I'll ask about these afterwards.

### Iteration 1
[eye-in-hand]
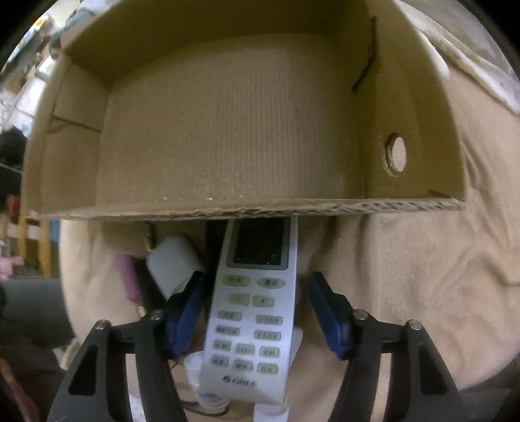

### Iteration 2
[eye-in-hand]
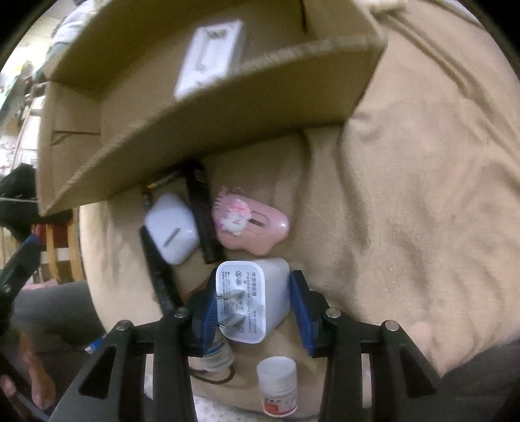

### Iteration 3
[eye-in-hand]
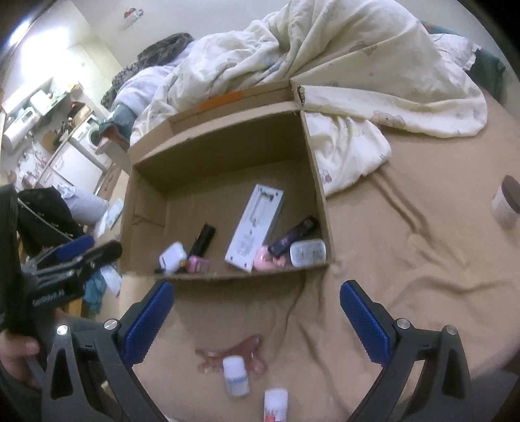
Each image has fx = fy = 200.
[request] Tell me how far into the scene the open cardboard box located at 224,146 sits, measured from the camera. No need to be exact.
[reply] about 28 cm
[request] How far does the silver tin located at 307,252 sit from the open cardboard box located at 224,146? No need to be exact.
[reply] about 19 cm
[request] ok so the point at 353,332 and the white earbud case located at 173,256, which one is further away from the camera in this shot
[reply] the white earbud case located at 173,256
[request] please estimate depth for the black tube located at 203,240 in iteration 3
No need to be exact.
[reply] about 30 cm
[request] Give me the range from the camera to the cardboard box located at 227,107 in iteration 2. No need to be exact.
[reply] about 6 cm
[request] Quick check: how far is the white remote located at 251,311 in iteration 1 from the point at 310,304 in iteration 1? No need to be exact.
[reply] about 5 cm
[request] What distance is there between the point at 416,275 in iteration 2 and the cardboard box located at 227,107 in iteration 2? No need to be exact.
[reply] about 13 cm
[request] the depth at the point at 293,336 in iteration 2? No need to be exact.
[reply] about 12 cm
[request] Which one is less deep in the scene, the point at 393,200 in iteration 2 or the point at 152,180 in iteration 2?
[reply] the point at 393,200 in iteration 2
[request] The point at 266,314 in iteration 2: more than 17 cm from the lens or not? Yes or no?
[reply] no
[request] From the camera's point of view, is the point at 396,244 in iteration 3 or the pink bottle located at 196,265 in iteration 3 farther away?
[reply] the pink bottle located at 196,265 in iteration 3
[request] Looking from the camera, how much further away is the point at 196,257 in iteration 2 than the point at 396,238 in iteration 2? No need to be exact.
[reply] about 5 cm
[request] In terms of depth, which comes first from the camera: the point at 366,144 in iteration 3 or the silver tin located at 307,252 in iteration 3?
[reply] the silver tin located at 307,252 in iteration 3
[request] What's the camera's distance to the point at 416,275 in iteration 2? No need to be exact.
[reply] about 9 cm
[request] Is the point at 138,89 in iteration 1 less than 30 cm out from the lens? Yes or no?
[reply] yes
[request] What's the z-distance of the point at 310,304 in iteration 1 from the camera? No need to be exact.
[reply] about 13 cm
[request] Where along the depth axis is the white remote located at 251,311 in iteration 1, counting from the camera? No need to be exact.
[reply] about 10 cm
